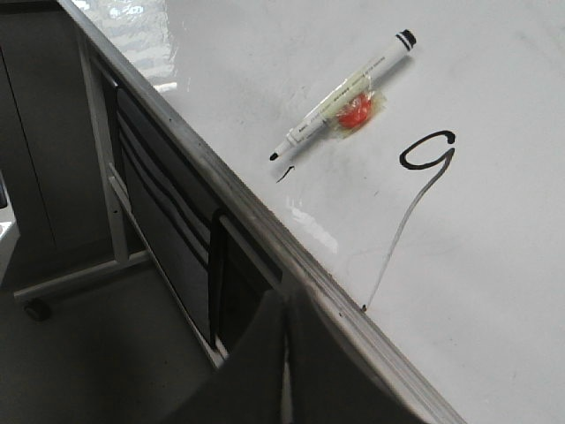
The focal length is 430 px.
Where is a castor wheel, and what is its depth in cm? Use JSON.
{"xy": [36, 308], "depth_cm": 119.2}
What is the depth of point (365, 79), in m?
0.320
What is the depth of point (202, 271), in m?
0.609
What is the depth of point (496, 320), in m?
0.239
